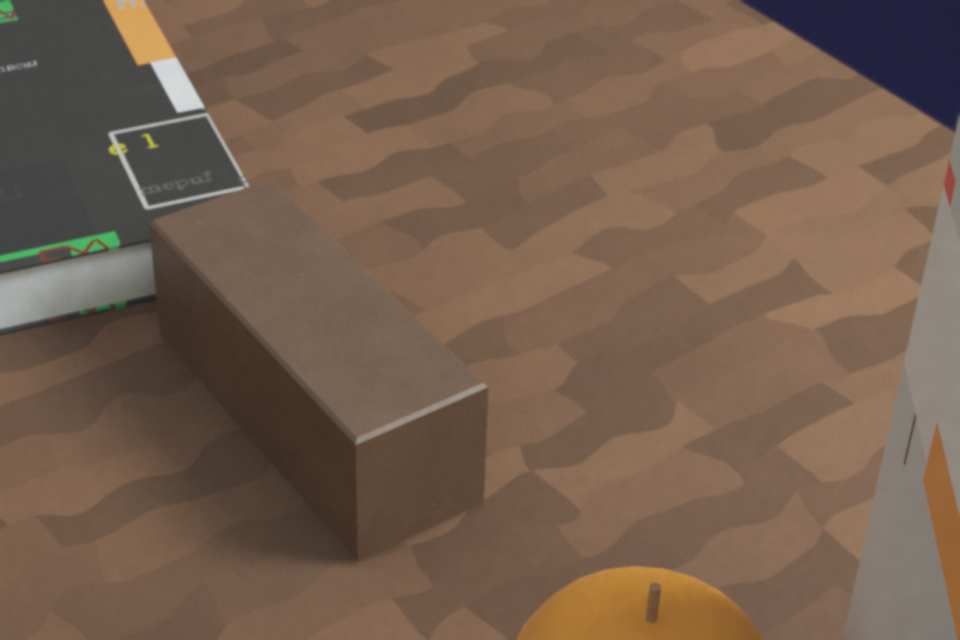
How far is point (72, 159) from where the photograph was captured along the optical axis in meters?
0.596

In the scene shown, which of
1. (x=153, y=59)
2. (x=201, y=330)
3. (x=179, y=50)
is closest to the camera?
(x=201, y=330)

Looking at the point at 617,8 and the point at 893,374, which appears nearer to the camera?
the point at 893,374

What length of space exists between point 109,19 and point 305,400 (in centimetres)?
23.9

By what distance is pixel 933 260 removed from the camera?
1.188 feet

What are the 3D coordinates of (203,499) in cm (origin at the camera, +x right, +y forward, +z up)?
(-7.6, 51.1, -4.9)

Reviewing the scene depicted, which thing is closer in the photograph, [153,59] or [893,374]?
[893,374]

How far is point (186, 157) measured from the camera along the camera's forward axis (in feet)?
1.964

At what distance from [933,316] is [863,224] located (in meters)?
0.266

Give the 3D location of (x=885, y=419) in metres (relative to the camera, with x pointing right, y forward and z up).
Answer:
(0.119, 0.544, -0.029)

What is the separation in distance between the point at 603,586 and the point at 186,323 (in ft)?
0.588

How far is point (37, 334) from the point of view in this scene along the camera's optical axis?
564mm

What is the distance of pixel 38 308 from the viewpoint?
22.25 inches

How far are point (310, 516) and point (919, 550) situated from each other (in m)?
0.195

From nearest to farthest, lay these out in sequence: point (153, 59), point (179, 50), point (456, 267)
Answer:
point (456, 267) → point (153, 59) → point (179, 50)

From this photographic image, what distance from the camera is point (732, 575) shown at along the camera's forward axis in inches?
19.45

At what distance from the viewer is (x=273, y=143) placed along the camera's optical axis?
25.55 inches

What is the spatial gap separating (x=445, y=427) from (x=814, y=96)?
0.864ft

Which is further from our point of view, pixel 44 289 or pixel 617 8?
pixel 617 8

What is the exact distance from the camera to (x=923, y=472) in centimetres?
36.3

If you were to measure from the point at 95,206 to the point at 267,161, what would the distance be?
81 millimetres

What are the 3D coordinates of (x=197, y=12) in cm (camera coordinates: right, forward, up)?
(-10.9, 71.8, 11.9)

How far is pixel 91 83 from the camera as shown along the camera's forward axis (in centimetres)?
63.2
